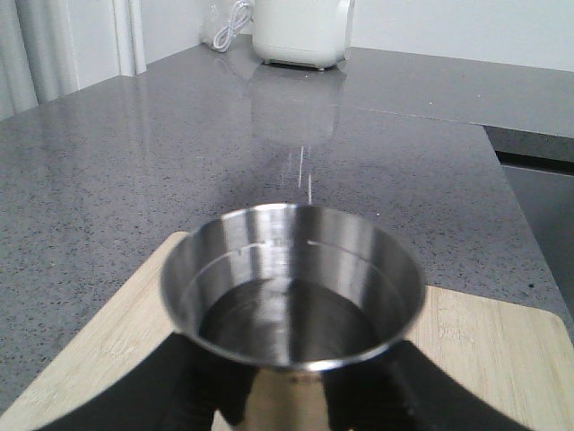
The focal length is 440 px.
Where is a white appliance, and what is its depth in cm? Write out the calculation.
Location: (296, 31)
Endpoints: (253, 35), (350, 35)
Span in pixels = 350 - 253 = 97 px
True span: about 20.6 cm
Distance = focal length * true span / span in pixels = 440 * 20.6 / 97 = 93.4 cm
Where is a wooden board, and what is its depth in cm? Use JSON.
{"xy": [508, 352], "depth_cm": 26.2}
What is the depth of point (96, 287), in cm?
30.7
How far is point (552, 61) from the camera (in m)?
1.165
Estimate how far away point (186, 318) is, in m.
0.087
